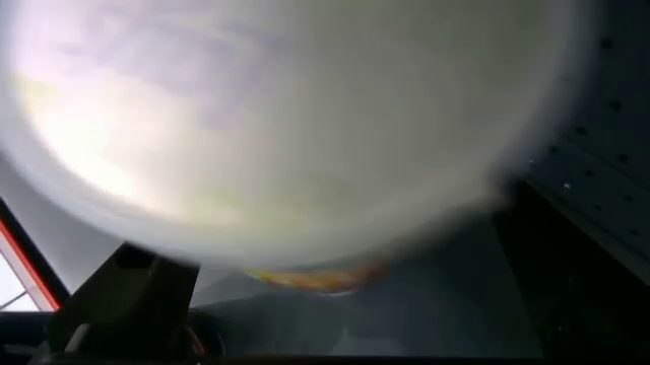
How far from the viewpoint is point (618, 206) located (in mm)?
214

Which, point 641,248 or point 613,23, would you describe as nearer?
point 613,23

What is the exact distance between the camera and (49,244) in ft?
0.778

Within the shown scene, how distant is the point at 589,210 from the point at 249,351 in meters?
0.252

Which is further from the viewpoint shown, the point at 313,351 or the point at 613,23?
the point at 313,351

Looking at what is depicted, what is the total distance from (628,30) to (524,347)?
0.594 feet

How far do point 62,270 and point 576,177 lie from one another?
1.175 ft

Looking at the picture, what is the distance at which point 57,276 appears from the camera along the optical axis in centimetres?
22.9

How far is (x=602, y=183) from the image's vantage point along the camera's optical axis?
21.1 centimetres

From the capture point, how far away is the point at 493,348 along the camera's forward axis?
0.674ft

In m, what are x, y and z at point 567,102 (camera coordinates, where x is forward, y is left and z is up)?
(0.190, -0.142, 0.046)

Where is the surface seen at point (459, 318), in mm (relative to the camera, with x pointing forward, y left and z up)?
(213, -88, -88)

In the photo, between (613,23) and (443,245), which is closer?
(613,23)

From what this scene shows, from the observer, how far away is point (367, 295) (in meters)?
0.219

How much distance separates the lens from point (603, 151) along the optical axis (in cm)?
19.5

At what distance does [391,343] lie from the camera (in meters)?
0.208

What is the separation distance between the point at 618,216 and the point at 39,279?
397mm

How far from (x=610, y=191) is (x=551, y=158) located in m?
0.038

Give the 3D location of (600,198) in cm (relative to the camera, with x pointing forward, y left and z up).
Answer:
(21.9, -18.5, -1.1)

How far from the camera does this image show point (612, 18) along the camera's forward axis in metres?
0.148
